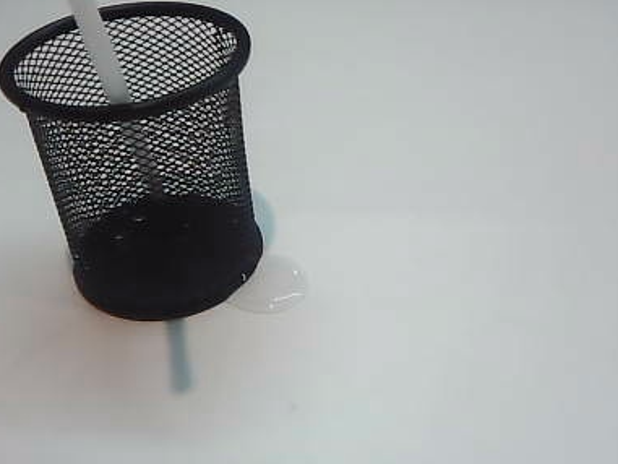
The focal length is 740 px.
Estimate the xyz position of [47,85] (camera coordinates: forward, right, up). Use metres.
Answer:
(0.282, -0.101, 0.057)

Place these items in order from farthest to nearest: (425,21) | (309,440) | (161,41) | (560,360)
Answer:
1. (425,21)
2. (161,41)
3. (560,360)
4. (309,440)

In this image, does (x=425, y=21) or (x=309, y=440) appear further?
(x=425, y=21)

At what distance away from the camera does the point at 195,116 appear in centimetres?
25.3

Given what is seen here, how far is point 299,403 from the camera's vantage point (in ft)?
0.850

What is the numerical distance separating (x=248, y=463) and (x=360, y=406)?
0.143 feet

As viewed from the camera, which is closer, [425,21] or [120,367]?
[120,367]

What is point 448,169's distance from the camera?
14.54 inches

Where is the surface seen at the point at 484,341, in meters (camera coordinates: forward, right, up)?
(0.278, 0.065, -0.041)

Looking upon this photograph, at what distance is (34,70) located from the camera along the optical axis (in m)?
0.278

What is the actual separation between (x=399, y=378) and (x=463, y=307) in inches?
1.77

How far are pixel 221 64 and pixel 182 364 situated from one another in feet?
0.377

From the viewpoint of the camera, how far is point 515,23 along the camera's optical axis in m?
0.501

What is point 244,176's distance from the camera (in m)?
0.302

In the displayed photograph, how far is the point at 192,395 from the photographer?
26.4 cm

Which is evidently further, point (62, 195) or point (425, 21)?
point (425, 21)

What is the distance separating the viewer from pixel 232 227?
0.303 m

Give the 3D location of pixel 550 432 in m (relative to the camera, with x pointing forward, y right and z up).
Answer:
(0.246, 0.079, -0.066)

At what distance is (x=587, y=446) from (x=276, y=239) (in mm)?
152

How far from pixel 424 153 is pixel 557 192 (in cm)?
6.8

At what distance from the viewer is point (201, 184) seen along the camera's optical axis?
0.276 m

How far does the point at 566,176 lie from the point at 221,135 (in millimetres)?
179

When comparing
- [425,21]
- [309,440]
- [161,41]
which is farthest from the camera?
[425,21]
